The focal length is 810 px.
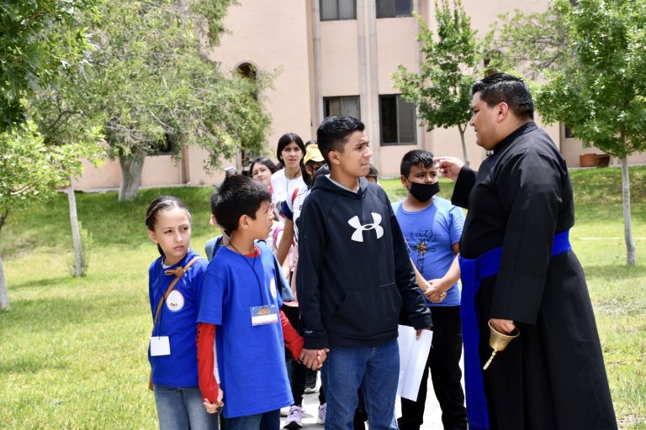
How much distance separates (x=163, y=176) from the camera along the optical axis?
33.9 metres

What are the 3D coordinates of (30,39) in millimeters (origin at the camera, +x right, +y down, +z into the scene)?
(-1898, -1144, 5270)

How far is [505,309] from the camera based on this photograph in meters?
3.76

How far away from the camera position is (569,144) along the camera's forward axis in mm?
32719

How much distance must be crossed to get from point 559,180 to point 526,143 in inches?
9.6

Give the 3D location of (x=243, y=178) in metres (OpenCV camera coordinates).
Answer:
(-0.45, -0.21, 4.56)

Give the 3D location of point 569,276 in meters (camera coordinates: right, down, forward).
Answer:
(1.20, 0.30, 3.95)

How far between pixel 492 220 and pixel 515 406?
912 millimetres

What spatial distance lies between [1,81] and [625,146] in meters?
13.8

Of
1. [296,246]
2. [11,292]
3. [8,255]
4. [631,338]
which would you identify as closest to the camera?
[296,246]

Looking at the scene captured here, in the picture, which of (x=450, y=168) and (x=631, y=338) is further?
(x=631, y=338)

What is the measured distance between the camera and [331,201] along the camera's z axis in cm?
448

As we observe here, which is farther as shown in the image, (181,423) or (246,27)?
(246,27)

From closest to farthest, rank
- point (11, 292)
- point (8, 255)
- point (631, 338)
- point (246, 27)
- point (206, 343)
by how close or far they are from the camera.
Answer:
1. point (206, 343)
2. point (631, 338)
3. point (11, 292)
4. point (8, 255)
5. point (246, 27)

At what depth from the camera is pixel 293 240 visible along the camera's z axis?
6.48m

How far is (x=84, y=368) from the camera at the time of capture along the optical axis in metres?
9.12

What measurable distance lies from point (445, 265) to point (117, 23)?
905cm

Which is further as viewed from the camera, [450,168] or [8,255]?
[8,255]

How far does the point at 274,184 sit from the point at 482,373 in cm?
362

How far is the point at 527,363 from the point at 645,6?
1205cm

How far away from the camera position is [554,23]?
88.6 ft

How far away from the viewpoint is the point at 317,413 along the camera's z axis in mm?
6426

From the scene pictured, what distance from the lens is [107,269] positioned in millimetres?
20734
